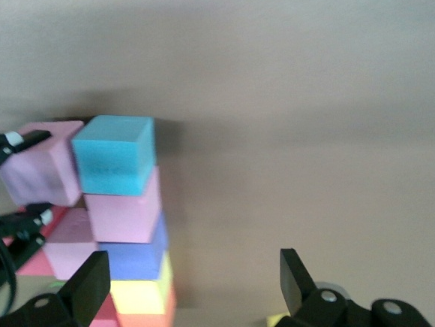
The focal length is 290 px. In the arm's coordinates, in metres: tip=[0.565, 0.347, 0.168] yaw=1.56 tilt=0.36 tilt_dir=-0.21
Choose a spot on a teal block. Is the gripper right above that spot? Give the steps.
Teal block: pixel (116, 155)
Where the gripper would land: (214, 132)
Offset right in the picture ≈ -0.085 m
Offset up in the picture ≈ 0.003 m
Picture right, in the arm's axes = (cos(yaw), sin(yaw)) = (cos(1.56), sin(1.56)) = (0.011, 1.000)
Picture up, in the arm's axes = (-sin(yaw), cos(yaw)) = (-1.000, 0.011)
Move = offset right * picture right + offset up * picture up = -0.085 * (0.011, 1.000) + 0.003 * (-1.000, 0.011) = (-0.004, -0.085) m
Goal = tip + move = (0.565, 0.347) + (-0.004, -0.085) = (0.561, 0.262) m
Length of the move = sqrt((-0.004)^2 + (-0.085)^2) = 0.085 m
Lined up (within 0.02 m)? 0.085 >= 0.02, so no
